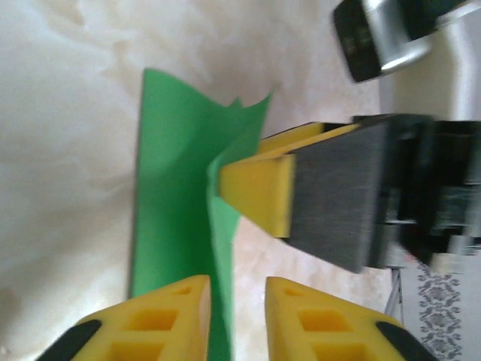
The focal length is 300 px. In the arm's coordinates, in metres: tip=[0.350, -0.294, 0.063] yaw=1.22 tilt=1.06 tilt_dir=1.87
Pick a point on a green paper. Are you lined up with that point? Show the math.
Green paper: pixel (188, 129)
Going straight down, the gripper lands at: (140, 272)
Offset right in the image ≈ 0.024 m
Offset up in the image ≈ 0.066 m
Image right, in the arm's axes = (cos(yaw), sin(yaw)) = (cos(1.22), sin(1.22)) = (0.344, 0.939)
Image up, in the arm's axes = (-sin(yaw), cos(yaw)) = (-0.939, 0.344)
Move = offset right × image right + offset up × image up = 0.024 × (0.344, 0.939) + 0.066 × (-0.939, 0.344) = (-0.054, 0.045) m
Target = tip + move = (0.350, -0.294) + (-0.054, 0.045) = (0.296, -0.249) m
Length of the move = √((-0.054)² + 0.045²) = 0.070 m
Lined up (within 0.02 m)? 0.070 ≥ 0.02, so no
